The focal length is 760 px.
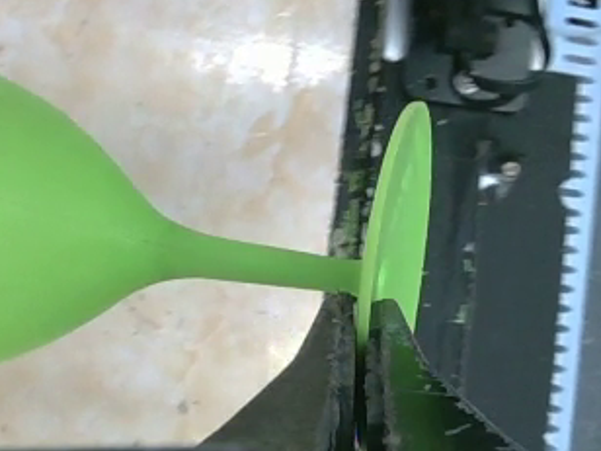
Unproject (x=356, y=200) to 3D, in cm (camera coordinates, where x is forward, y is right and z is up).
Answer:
(40.9, 3.1, 1.4)

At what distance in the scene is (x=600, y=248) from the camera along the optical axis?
1.362ft

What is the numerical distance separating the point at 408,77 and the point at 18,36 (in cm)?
20.1

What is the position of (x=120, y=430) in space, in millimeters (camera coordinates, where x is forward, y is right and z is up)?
(393, -90, -103)

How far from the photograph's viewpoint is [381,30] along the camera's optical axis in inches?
16.21

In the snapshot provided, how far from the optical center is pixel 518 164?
40.9 centimetres

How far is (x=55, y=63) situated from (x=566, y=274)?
29.3 cm

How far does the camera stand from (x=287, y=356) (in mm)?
402

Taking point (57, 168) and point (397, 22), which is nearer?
point (57, 168)

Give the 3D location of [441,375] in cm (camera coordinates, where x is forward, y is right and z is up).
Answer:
(40.6, 7.7, -8.1)

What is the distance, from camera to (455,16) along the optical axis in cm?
39.9

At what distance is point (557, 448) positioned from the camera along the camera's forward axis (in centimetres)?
40.7

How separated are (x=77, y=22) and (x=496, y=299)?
0.26 m

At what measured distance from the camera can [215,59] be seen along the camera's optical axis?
405 mm

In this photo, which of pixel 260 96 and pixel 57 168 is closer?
pixel 57 168

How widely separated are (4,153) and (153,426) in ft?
0.88

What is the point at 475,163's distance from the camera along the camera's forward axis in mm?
410

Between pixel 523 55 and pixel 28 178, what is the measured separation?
0.32m

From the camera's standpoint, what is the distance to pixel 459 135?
0.41 m

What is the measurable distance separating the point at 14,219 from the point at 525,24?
331 millimetres
